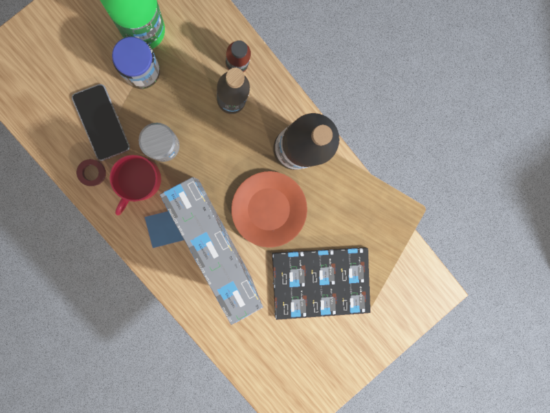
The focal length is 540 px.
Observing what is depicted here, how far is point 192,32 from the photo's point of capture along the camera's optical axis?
3.646ft

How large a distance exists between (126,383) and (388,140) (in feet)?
4.126

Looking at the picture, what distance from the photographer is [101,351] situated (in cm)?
186.7

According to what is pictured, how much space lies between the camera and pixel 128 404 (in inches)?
74.16

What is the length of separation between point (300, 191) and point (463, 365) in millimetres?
1255

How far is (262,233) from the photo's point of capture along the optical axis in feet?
3.717

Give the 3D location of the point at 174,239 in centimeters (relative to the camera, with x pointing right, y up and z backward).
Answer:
(-20.7, -6.9, -111.9)

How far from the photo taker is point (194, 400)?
1.908m

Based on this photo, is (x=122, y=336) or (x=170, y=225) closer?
(x=170, y=225)

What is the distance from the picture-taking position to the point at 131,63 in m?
0.975

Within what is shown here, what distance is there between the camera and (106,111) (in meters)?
1.090

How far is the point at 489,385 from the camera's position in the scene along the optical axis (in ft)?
6.644

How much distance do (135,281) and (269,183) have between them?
92.9cm

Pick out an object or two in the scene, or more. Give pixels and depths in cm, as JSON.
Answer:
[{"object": "bottle", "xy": [232, 91], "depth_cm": 93.9}, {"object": "can", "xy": [159, 142], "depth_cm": 99.1}, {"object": "phone", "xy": [100, 122], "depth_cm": 108.9}]

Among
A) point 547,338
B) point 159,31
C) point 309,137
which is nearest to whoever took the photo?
point 309,137

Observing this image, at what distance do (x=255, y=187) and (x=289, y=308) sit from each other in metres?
0.261

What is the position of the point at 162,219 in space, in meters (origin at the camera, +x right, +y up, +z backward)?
(-0.231, -0.026, -1.115)

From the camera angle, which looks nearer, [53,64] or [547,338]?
[53,64]
